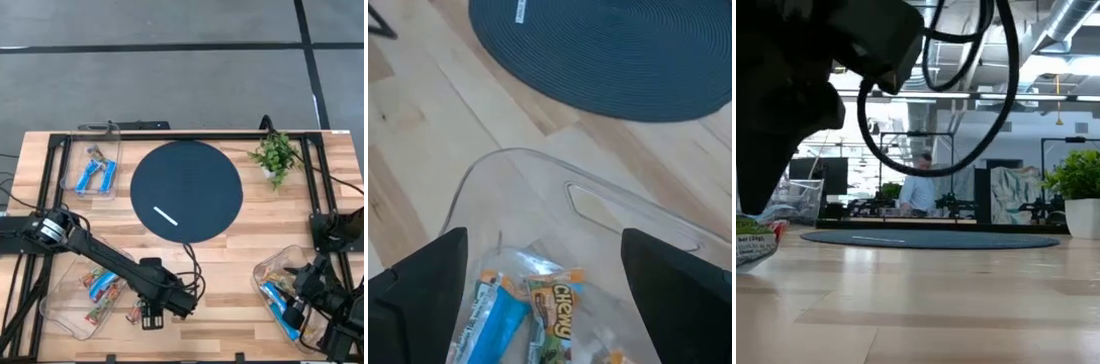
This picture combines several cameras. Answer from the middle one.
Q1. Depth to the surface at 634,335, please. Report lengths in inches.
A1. 9.5

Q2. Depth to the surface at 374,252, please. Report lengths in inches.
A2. 9.3

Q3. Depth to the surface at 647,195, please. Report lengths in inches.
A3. 12.1

